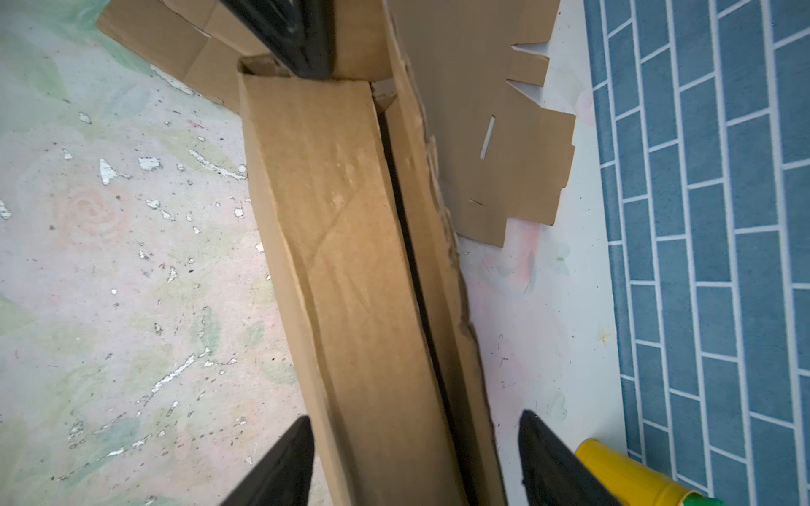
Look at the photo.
Report the horizontal and vertical correction that brings the gripper in line with the cardboard at (457, 39). Use millimetres. Tell me briefly.
Roughly 58 millimetres to the right and 159 millimetres up.

Along the tool's pointing axis, how far past the tip is the cardboard at (457, 39) in millimetres? Tell me briefly.
353 millimetres in the pointing direction.

